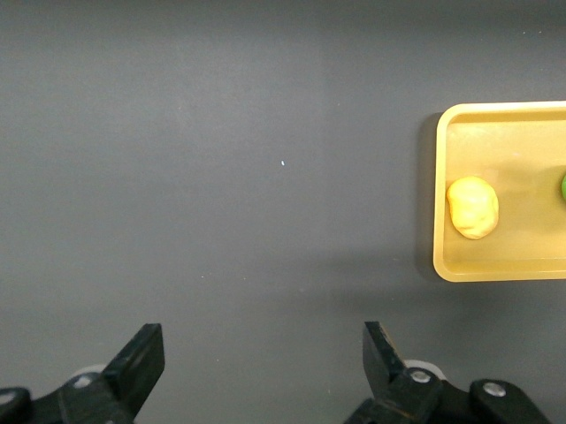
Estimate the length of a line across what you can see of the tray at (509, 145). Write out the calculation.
Physical span ≈ 25.9 cm
Edge pixels: (499, 103), (499, 280)
Apparent span = 280 - 103 = 177 px
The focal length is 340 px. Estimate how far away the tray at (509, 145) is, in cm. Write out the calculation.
Depth = focal length · physical span / apparent span = 340 · 25.9 / 177 = 49.8 cm
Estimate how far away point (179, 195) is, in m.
0.529
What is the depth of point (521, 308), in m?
0.552
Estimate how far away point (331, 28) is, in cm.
49.8
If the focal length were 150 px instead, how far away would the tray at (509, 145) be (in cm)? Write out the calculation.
Depth = focal length · physical span / apparent span = 150 · 25.9 / 177 = 21.9 cm
